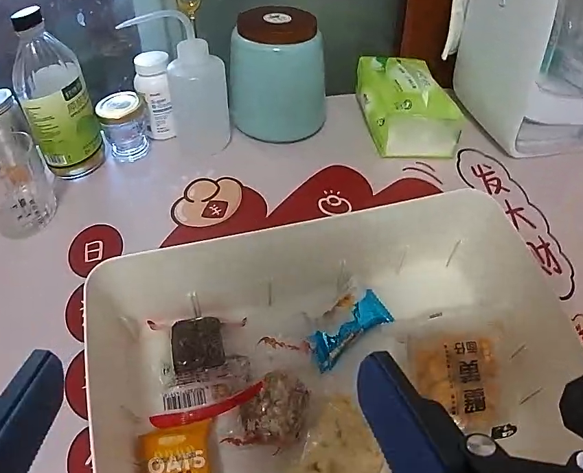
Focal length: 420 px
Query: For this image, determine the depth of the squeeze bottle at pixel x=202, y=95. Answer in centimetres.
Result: 41.2 cm.
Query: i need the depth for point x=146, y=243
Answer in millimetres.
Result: 378 mm.
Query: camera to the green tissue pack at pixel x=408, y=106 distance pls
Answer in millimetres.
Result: 433 mm.
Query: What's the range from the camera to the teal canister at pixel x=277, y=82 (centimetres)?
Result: 41.9 cm.
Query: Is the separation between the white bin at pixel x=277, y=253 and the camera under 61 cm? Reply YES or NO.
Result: YES.
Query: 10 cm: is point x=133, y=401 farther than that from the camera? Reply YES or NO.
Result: YES.
